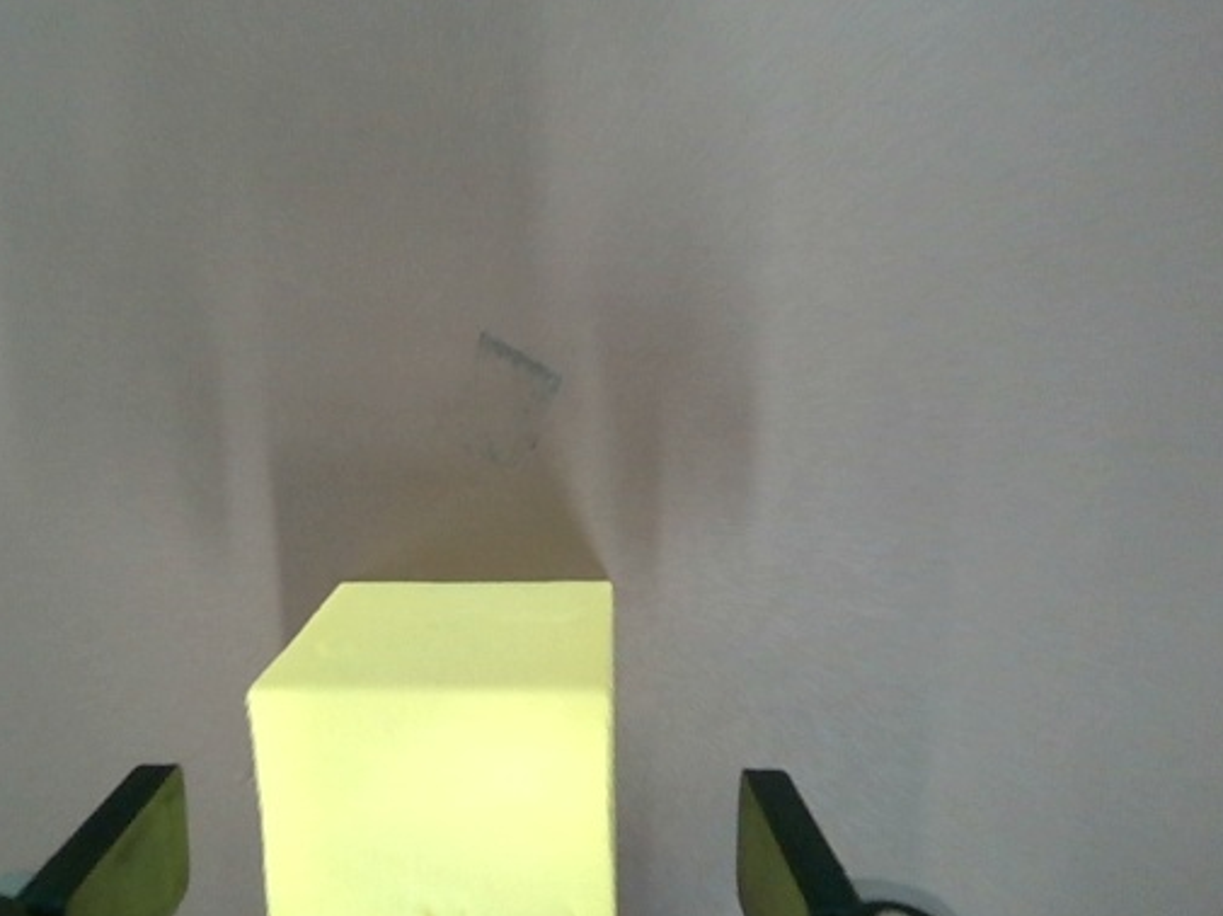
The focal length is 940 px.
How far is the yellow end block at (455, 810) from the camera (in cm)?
15.4
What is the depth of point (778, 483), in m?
0.200
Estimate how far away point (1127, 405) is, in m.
0.190
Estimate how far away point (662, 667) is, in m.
0.211
